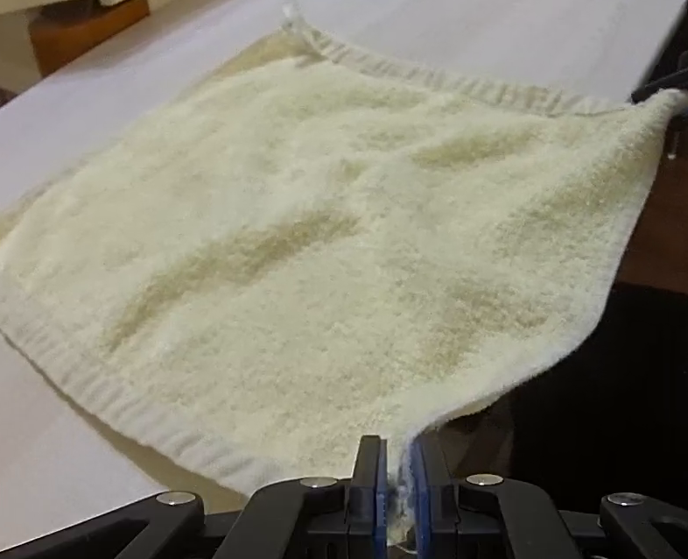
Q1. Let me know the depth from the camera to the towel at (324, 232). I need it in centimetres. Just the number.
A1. 27.2

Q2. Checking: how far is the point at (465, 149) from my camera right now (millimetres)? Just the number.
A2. 306

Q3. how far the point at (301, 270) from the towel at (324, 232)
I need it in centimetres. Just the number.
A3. 2.1

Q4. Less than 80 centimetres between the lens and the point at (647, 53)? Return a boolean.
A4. true

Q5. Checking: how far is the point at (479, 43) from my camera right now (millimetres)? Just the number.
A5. 414

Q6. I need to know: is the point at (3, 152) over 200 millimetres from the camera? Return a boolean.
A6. true

